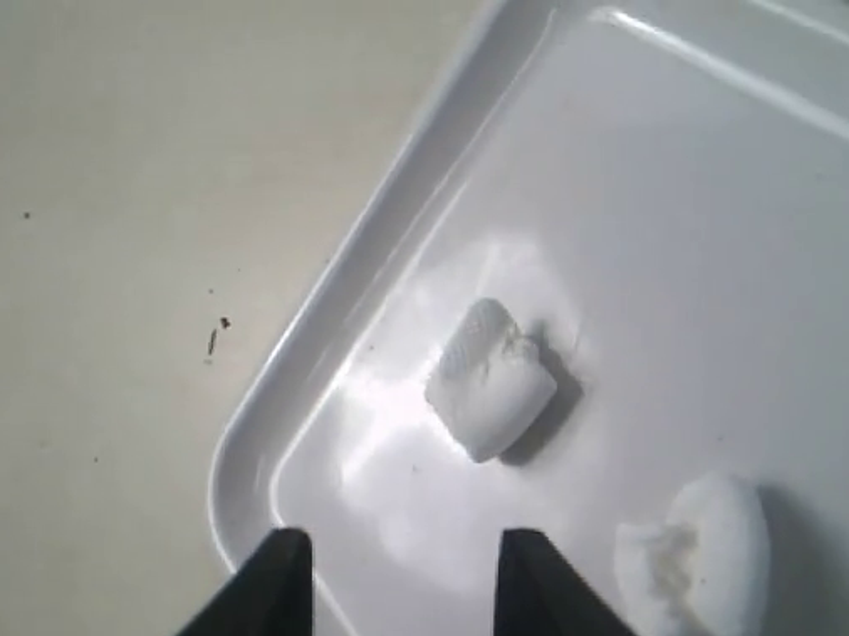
> My fingers vs the tray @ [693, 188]: how far apart, left to right, in mm? Reply in plain English.
The side offset from the fingertips to the tray works out to 60mm right.
> What's the remaining forward stroke to the tray, in mm? Reply in plain English.
The forward offset of the tray from the gripper's fingertips along the gripper's axis is 73mm.
> I'd like to know the vertical offset, gripper frame, from my fingers' line to the tray. Give it in mm. Reply in plain English.
The gripper-frame vertical offset from the gripper line to the tray comes out to 46mm up.
